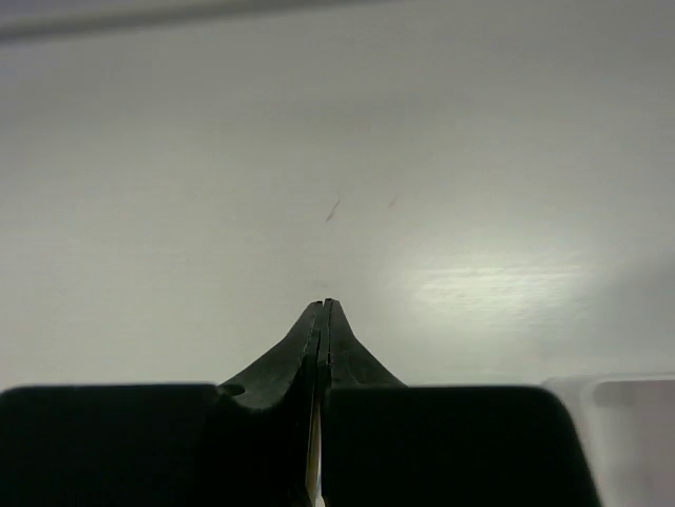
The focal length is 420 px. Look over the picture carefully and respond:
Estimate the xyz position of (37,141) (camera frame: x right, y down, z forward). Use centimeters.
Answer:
(-28.4, -10.9, 38.7)

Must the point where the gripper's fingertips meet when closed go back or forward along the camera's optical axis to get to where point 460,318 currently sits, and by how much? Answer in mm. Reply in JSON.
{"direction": "forward", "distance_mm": 126}

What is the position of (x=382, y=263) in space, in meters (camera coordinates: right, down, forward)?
(0.030, 0.005, 0.295)

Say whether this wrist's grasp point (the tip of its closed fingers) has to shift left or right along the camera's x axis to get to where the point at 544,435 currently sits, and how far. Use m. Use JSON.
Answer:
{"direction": "right", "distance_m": 0.021}

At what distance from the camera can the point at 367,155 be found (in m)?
0.32

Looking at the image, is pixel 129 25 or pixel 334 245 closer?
pixel 334 245

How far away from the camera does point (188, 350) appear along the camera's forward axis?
301mm

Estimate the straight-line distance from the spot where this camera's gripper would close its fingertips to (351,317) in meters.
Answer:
0.14

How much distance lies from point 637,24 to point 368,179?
0.24m

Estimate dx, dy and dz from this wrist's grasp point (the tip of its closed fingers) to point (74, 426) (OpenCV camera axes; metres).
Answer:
(-0.015, -0.006, -0.117)

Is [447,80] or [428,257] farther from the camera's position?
[447,80]

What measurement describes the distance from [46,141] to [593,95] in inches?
18.47

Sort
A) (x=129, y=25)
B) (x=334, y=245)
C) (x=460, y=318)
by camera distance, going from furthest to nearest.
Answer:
(x=129, y=25), (x=334, y=245), (x=460, y=318)

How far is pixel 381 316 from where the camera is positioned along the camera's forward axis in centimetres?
28.5

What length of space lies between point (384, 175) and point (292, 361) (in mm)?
244

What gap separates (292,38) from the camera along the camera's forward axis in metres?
0.37

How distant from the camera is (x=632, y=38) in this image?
315 mm

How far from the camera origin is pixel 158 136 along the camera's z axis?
1.194 feet

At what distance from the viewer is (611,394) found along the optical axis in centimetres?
24.7

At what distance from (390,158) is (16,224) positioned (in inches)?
12.95

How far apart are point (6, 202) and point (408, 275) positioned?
36.2 cm

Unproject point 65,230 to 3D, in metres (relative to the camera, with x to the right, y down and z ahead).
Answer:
(-0.233, -0.022, 0.351)

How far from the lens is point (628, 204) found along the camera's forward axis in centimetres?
27.9

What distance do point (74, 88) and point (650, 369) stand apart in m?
0.52

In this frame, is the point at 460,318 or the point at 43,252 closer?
the point at 460,318

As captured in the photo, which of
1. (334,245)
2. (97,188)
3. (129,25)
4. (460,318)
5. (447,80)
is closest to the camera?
(460,318)

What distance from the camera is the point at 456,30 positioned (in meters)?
0.34
